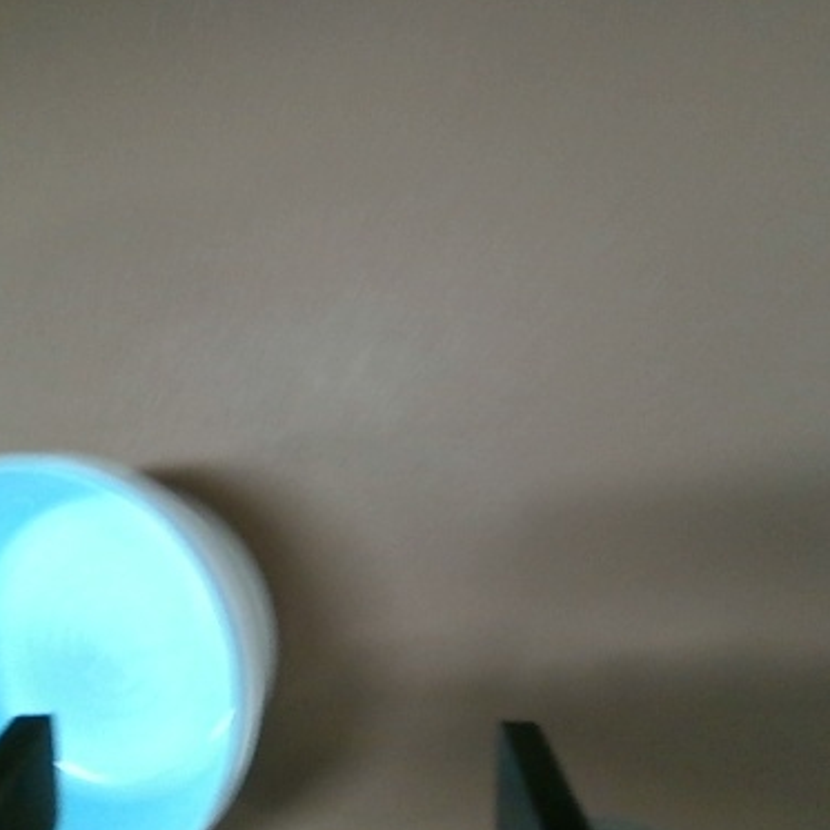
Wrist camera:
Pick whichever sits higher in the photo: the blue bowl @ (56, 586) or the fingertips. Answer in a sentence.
The blue bowl @ (56, 586) is higher in the photo.
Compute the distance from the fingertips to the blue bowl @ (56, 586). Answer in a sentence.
Distance is 13.2 cm.
